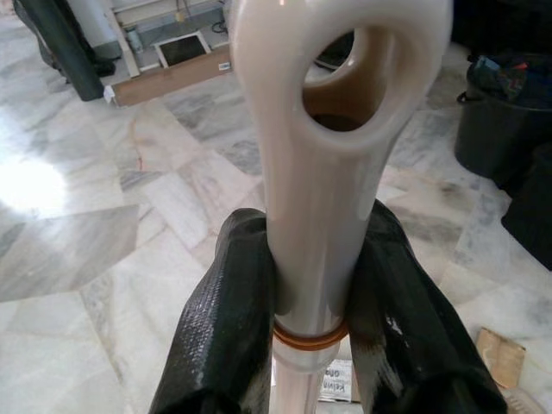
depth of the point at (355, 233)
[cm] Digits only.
6.9
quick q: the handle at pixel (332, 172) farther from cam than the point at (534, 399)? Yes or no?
No
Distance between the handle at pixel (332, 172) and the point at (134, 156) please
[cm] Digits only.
140.4
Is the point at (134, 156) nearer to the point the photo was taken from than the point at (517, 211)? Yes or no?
No
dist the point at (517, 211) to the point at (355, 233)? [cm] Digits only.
102.6
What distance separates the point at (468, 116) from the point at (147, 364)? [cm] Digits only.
107.1
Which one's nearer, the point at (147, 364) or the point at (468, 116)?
point at (147, 364)
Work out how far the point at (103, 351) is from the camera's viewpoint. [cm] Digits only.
85.3
